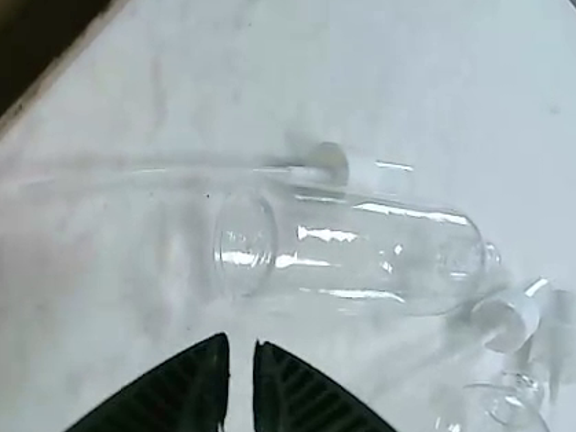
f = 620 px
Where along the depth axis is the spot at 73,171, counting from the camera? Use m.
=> Somewhere near 0.179 meters.
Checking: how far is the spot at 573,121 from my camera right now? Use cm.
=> Roughly 37.9 centimeters from the viewpoint.
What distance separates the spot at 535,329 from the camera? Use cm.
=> About 26.7 centimeters.
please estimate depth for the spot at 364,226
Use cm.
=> Roughly 24.4 centimeters.
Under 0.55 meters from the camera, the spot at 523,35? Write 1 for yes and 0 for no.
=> 1
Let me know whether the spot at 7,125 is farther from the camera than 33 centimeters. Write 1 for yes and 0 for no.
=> 0
